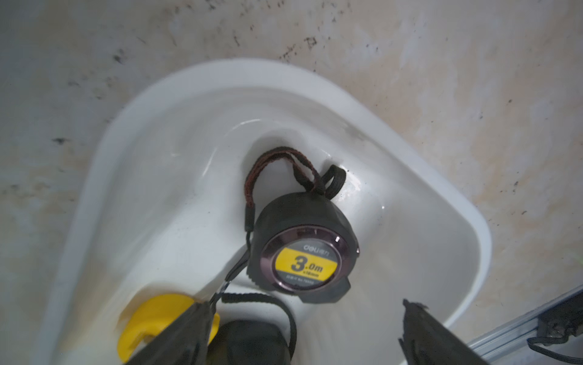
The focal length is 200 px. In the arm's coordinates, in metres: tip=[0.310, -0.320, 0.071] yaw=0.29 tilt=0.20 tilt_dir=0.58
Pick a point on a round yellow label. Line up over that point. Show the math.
Round yellow label: at (302, 253)
Going straight down, the gripper lands at: (293, 281)
Error right in the image ≈ 0.005 m
Error up in the image ≈ 0.016 m
Image right, in the arm's axes = (cos(yaw), sin(yaw)) = (cos(0.29), sin(0.29)) = (0.958, 0.286)
Image up, in the arm's axes = (-sin(yaw), cos(yaw)) = (-0.286, 0.958)
Move = error right × image right + error up × image up = 0.005 × (0.958, 0.286) + 0.016 × (-0.286, 0.958) = (0.000, 0.017) m
New position = tip + move = (0.310, -0.320) + (0.000, 0.017) = (0.310, -0.303) m
Distance to move = √(0.000² + 0.017²) = 0.017 m
Already lined up (within 0.02 m)? 0.017 < 0.02, so yes
